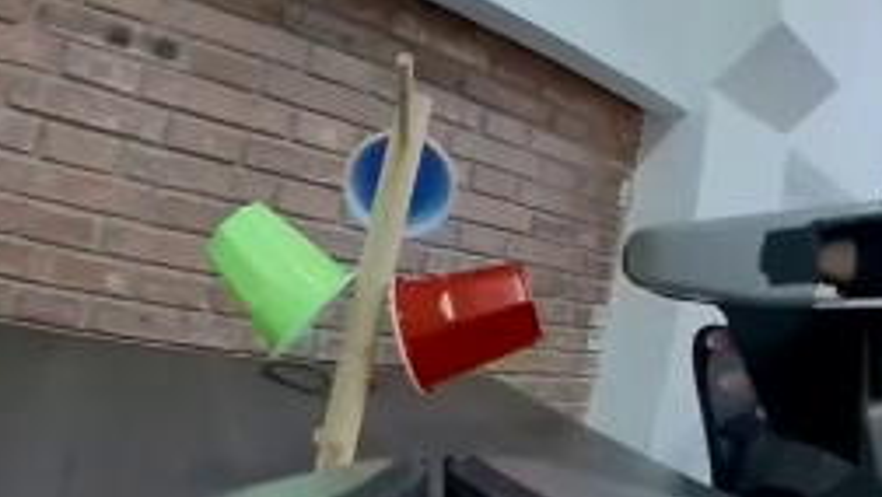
Prompt: The red cup near column 456, row 323 — how wide is it in reality?
Response: 5.6cm.

Prompt: Is the green cup near column 274, row 274's width under 2cm?
Response: No.

Prompt: The red cup near column 456, row 323 and the blue cup near column 362, row 180: which of them is farther from the lens?
Response: The blue cup.

Prompt: Give me the range from the camera to the green cup near column 274, row 274.
Response: 29.3cm.

Prompt: How long is the red cup near column 456, row 323, measured along its longest visible side?
Response: 8.0cm.

